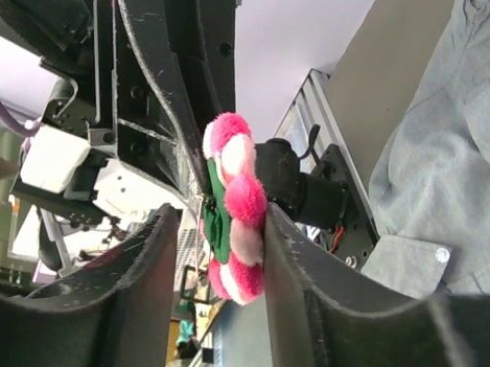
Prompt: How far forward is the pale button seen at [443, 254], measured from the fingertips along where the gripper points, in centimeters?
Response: Estimated 6.7 centimeters.

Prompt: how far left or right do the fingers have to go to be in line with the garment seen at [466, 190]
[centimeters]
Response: Maybe 19.6 centimeters to the right.

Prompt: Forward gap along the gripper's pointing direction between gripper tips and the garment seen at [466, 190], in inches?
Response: About 4.2 inches.

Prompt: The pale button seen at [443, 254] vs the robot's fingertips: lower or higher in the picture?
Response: The pale button seen at [443, 254] is lower in the picture.

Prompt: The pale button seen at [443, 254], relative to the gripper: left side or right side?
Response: I'd say right.

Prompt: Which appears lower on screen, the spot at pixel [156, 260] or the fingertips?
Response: In the frame, the spot at pixel [156, 260] appears lower than the fingertips.

